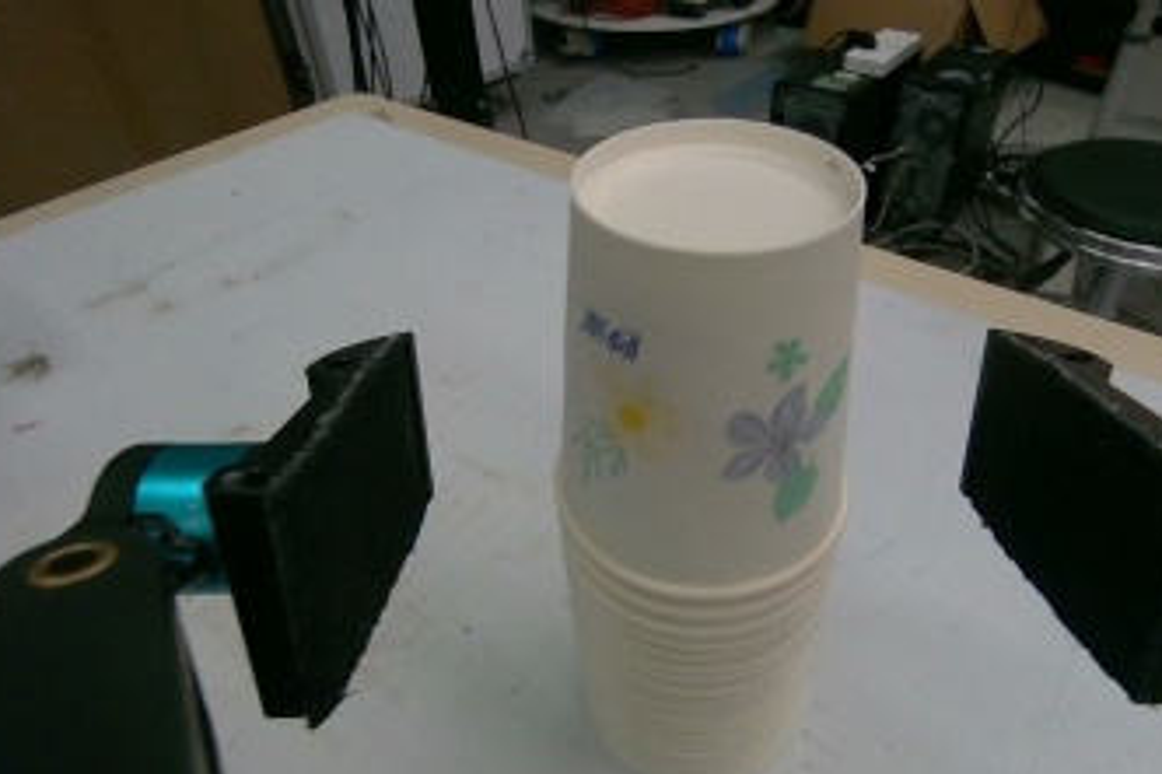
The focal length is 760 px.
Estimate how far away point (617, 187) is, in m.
0.141
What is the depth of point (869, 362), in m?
0.395
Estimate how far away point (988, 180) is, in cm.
190.3
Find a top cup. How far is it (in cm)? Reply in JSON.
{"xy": [715, 201], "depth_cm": 13.7}
